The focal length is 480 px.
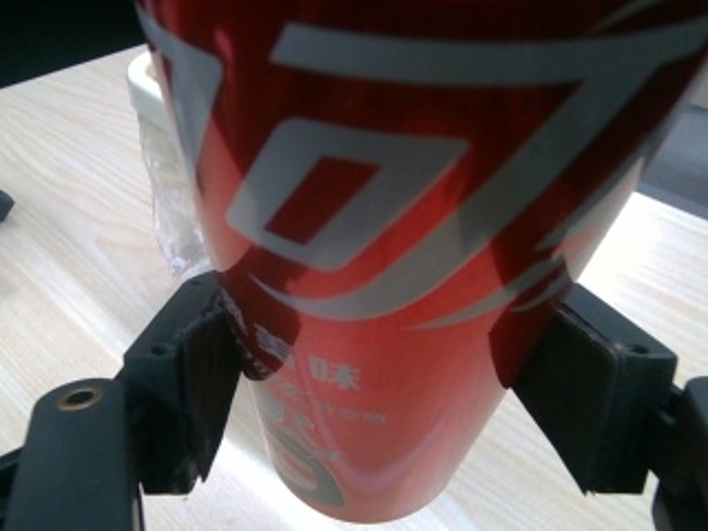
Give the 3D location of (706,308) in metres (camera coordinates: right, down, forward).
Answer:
(0.250, 0.031, 0.353)

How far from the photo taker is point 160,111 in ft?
0.673

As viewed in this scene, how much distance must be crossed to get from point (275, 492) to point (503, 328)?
0.209 meters

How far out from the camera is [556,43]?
0.035 meters

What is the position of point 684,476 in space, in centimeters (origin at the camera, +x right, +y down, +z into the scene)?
(4.4, 2.8, 6.6)

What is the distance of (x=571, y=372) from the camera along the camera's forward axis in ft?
0.258

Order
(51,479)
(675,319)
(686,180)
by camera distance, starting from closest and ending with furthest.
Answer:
1. (51,479)
2. (675,319)
3. (686,180)

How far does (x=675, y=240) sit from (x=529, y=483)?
26.8 cm

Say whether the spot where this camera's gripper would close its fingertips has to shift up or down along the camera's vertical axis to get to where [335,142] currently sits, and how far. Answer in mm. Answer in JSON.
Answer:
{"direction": "up", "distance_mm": 19}

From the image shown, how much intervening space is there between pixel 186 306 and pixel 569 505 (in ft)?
0.795

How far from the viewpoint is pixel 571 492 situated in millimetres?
251

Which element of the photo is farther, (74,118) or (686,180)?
(686,180)

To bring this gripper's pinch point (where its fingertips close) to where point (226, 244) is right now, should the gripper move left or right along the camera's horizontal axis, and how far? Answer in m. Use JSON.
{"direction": "left", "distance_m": 0.018}

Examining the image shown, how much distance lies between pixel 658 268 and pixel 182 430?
402mm

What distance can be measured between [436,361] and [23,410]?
0.274m

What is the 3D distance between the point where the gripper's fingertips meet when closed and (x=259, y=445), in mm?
171

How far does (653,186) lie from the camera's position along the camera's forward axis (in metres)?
1.646

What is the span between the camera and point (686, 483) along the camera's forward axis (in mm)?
66

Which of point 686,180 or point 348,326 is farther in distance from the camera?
point 686,180

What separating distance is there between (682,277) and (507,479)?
23.1cm

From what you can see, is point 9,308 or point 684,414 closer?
point 684,414

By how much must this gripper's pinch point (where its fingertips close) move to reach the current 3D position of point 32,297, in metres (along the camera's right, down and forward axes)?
(-0.215, 0.013, 0.191)

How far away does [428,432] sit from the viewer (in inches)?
3.11

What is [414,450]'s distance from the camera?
8.2 cm

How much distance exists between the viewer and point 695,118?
6.638ft

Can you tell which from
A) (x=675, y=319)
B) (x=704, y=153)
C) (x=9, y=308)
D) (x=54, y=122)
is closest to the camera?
(x=9, y=308)

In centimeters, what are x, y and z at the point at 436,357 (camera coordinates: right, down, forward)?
(1.1, 1.2, 6.3)
